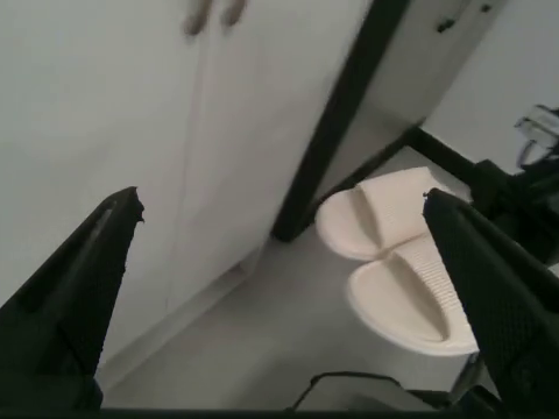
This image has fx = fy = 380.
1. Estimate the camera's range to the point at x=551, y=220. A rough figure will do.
I'd estimate 346 mm.
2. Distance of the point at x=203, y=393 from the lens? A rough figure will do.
Roughly 630 mm.
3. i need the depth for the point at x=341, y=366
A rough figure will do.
About 736 mm from the camera.
